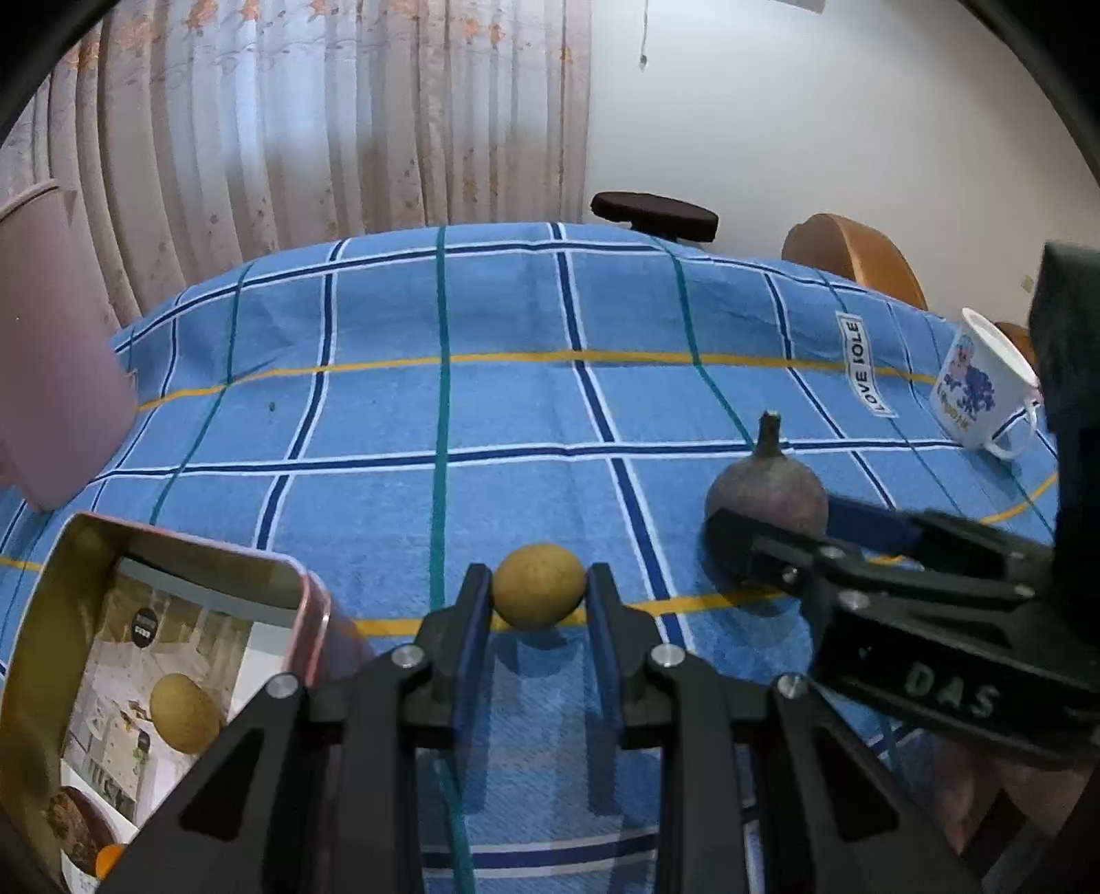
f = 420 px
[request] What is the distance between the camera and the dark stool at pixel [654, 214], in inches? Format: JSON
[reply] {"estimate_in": 60.1}
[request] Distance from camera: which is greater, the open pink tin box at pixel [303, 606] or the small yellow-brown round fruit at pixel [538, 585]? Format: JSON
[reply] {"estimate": "small yellow-brown round fruit"}
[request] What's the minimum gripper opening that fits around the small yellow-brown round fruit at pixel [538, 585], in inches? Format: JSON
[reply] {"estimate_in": 1.0}
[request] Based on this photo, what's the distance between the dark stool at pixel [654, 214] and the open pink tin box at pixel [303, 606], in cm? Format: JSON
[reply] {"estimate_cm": 192.2}
